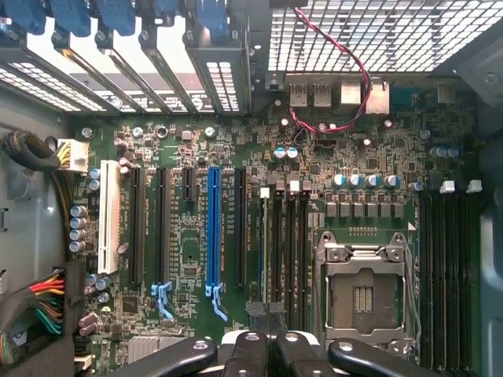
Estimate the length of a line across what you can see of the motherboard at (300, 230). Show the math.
Physical span ≈ 30.8 cm
Opposite edges: (81, 234), (472, 228)
Span in the image = √((472 − 81)² + (234 − 228)²) = 391 px
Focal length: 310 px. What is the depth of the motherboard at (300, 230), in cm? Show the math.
Distance from the camera = focal length × physical span / span in the image = 310 × 30.8 / 391 = 24.4 cm
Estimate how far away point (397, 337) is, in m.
0.234
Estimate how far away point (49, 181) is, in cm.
23.3
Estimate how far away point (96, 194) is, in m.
0.248
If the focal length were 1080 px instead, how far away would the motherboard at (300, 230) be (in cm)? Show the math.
Distance from the camera = focal length × physical span / span in the image = 1080 × 30.8 / 391 = 85.1 cm
